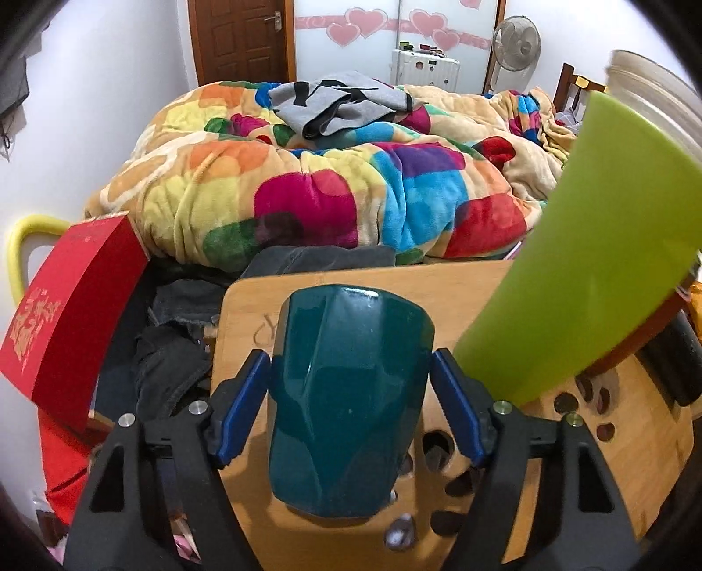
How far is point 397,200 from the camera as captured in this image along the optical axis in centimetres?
35.6

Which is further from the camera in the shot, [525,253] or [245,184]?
[245,184]

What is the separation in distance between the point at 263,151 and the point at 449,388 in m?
0.37

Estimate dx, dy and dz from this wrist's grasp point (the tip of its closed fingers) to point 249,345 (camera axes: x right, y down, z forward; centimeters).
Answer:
(-6.6, 0.5, 3.4)

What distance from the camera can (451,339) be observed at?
173 millimetres

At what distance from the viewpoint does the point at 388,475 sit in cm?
8.6

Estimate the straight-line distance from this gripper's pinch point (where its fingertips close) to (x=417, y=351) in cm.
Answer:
4.1

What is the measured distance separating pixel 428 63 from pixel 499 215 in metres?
1.37

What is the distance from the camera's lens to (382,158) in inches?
14.36

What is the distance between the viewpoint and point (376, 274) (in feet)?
0.67

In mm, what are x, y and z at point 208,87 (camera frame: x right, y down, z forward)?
(-448, -615, 587)

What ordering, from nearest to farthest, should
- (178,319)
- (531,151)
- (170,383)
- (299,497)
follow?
(299,497), (170,383), (178,319), (531,151)

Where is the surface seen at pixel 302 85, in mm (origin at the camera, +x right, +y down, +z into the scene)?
(-116, -475, 510)

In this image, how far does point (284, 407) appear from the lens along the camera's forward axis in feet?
0.31

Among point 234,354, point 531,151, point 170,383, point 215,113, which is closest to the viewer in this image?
point 234,354

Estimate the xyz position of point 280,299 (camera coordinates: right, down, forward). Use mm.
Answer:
(-51, 11, 188)

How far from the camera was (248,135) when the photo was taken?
579 mm

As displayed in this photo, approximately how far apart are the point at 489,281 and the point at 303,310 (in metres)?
0.17

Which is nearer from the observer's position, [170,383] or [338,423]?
[338,423]

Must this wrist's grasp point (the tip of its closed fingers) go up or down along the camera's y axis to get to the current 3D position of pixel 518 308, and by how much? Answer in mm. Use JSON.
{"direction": "up", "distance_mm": 25}

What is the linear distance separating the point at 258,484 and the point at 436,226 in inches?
14.35

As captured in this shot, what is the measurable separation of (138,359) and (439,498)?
384mm

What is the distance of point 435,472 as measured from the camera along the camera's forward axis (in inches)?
4.59

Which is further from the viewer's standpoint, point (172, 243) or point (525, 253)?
point (172, 243)

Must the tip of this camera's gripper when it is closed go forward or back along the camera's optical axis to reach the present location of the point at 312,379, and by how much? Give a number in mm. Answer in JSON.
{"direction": "back", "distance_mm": 42}

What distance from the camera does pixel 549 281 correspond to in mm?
73

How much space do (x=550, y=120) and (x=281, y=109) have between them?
80.5 cm
